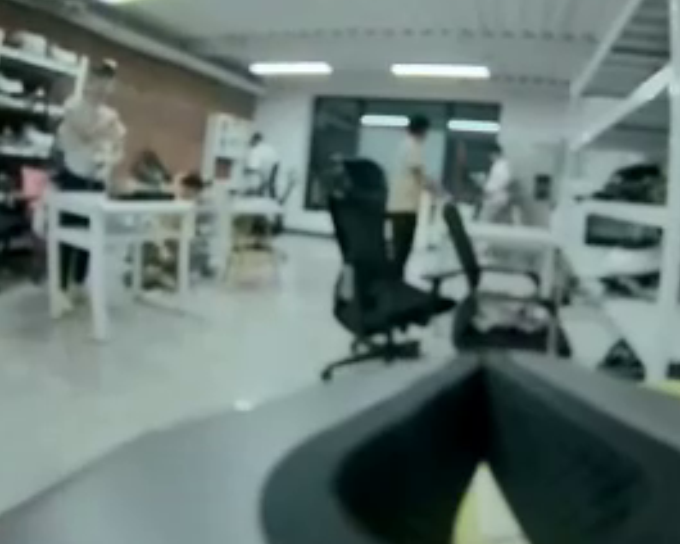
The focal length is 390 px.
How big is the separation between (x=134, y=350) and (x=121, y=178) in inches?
124.85

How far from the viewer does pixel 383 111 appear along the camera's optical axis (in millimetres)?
4857

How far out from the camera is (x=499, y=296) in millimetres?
1404

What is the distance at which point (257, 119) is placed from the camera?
571.9 centimetres

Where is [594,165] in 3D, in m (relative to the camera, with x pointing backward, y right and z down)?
(-4.217, 3.334, -1.313)

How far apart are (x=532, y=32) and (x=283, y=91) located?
3.64 metres

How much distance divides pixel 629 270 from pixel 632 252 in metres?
0.09

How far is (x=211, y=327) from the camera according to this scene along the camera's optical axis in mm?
2798

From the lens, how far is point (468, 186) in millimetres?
4743

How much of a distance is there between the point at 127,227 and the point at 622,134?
10.086 ft

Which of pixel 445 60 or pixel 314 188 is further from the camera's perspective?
pixel 314 188

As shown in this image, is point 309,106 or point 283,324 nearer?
point 283,324

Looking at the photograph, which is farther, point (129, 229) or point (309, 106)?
point (309, 106)

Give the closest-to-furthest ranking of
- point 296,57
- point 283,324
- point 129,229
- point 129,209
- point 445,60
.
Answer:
1. point 129,209
2. point 129,229
3. point 283,324
4. point 445,60
5. point 296,57

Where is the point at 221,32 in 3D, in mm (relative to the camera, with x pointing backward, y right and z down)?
(-4783, -1816, -3112)

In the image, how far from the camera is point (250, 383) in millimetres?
2106

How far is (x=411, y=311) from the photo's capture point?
1857 millimetres

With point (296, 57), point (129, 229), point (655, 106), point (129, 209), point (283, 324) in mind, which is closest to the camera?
point (655, 106)

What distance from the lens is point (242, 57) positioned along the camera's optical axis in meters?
4.98

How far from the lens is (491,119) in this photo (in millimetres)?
4406

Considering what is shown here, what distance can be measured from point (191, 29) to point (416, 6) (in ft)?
10.62

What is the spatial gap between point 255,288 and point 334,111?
110.13 inches

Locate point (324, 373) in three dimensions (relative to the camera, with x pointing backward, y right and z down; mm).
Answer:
(-2101, -88, 521)
